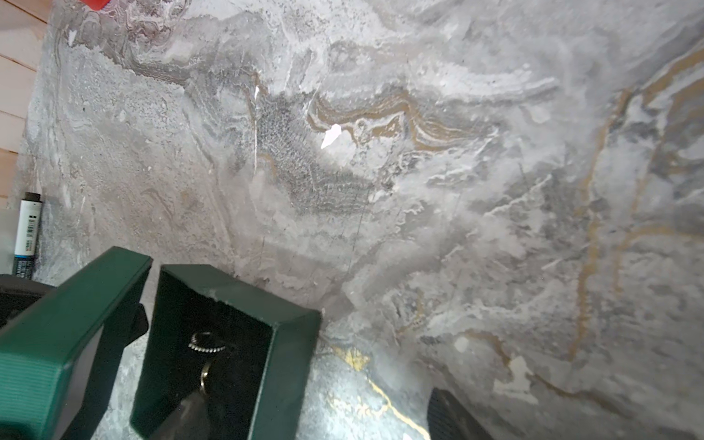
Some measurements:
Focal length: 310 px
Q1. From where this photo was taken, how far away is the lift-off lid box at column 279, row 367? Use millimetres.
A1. Roughly 120 mm.

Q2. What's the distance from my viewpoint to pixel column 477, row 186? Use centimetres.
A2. Roughly 12.3 cm.

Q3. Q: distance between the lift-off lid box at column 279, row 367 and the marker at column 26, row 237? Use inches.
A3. Roughly 14.6 in.

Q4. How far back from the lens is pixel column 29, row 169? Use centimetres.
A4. Roughly 34.5 cm.

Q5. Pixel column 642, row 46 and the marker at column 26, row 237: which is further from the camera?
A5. The marker at column 26, row 237.

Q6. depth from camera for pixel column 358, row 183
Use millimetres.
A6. Roughly 145 mm.

